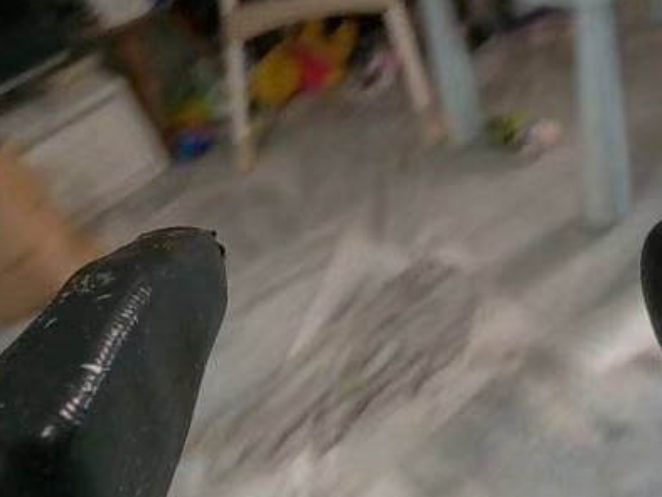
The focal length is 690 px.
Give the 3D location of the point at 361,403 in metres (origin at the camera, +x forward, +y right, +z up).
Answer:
(1.098, 0.050, -0.246)

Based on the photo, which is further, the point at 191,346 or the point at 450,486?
the point at 450,486

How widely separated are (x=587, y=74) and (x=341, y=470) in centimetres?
71.6

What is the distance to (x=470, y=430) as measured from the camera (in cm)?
99.2

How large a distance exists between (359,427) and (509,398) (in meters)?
0.233

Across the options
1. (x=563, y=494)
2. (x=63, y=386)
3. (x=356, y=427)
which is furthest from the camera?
(x=356, y=427)

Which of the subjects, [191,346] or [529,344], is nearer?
[191,346]

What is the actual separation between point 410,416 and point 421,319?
0.648 feet

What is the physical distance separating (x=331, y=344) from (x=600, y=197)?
542 millimetres

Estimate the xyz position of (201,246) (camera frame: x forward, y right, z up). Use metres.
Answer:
(0.092, -0.017, 0.000)

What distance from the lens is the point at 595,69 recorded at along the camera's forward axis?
102.8cm

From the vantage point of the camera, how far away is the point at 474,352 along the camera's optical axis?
1.096 metres

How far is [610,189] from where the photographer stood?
116.4cm

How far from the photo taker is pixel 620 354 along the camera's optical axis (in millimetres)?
998

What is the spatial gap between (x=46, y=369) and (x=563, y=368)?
1035mm

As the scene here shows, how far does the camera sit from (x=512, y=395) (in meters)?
1.011

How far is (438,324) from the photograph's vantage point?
3.834ft

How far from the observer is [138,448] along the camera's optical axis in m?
0.075

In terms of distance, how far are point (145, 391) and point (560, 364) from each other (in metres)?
1.028

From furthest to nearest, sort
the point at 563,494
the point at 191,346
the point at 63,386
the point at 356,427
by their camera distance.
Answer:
1. the point at 356,427
2. the point at 563,494
3. the point at 191,346
4. the point at 63,386

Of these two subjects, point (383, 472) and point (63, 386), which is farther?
point (383, 472)

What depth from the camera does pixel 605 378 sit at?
978mm

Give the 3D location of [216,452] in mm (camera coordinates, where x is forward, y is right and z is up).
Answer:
(1129, -179, -324)
